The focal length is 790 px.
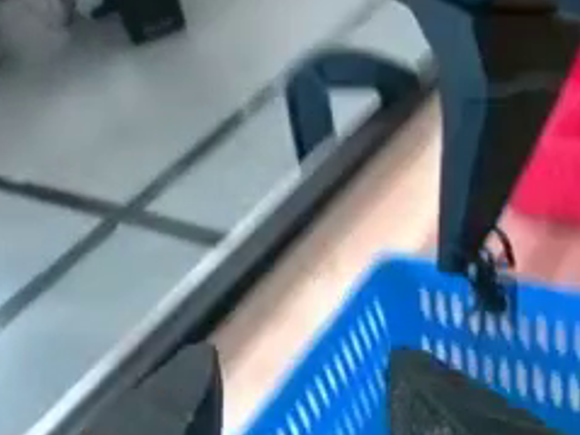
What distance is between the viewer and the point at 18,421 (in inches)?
62.94

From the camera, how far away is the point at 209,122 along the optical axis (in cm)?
259.7

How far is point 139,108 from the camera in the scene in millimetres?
2805

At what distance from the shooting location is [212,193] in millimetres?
2217

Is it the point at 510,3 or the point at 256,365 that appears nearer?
the point at 510,3

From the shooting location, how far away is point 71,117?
286.3cm

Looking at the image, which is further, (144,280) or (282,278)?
(144,280)

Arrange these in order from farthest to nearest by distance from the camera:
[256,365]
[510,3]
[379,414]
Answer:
[256,365]
[379,414]
[510,3]

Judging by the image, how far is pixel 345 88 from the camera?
56.5 cm

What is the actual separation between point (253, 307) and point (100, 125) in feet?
8.037

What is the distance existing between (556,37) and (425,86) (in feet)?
1.202

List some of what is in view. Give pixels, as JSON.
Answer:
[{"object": "black spider", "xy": [491, 268]}]

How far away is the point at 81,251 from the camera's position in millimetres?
2106

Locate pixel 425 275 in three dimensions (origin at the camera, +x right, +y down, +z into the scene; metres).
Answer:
(0.056, 0.025, 0.333)

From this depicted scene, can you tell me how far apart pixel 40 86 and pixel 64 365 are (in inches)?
69.89

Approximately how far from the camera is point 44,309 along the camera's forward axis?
1913 millimetres

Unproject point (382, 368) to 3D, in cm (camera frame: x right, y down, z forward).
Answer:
(3.9, 6.6, 34.3)

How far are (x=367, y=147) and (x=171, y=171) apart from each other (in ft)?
6.251
